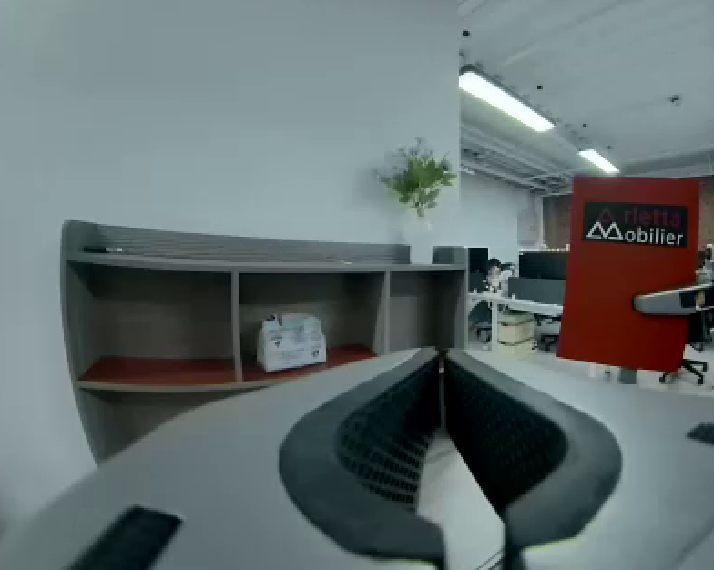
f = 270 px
I want to know how far the spot at (419, 461) is from the camera. [cm] No need to be exact.
Answer: 11
Guess how far the spot at (532, 0) is from the lens. [cm] No need to be exact.
Answer: 89
Depth of the spot at (270, 335) from the viewer, in cm? No need to be exact.
Answer: 59
